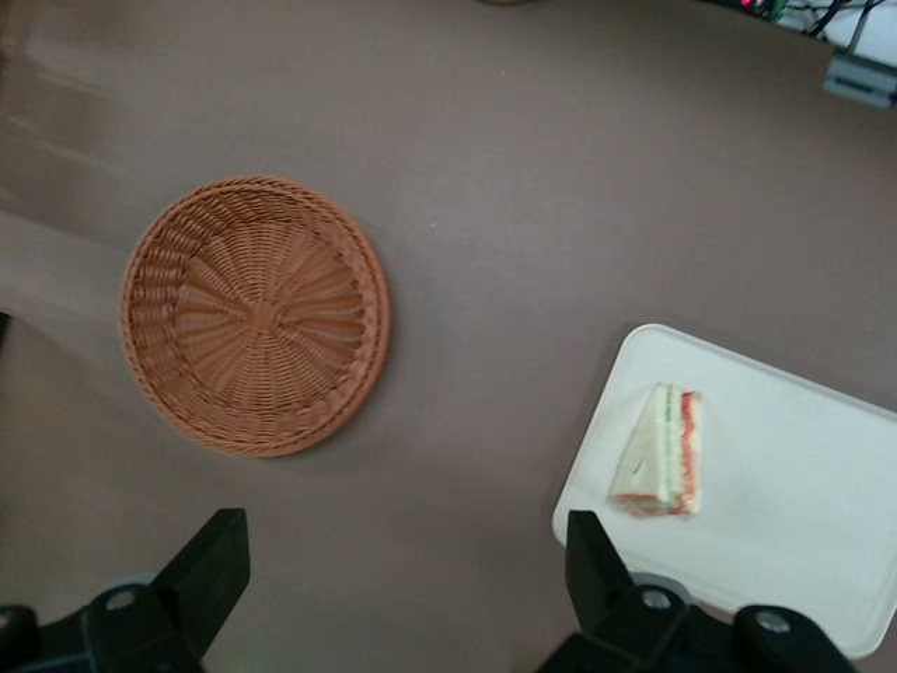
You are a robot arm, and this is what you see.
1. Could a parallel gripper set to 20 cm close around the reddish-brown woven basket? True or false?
false
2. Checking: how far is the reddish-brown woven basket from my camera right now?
~60.8 cm
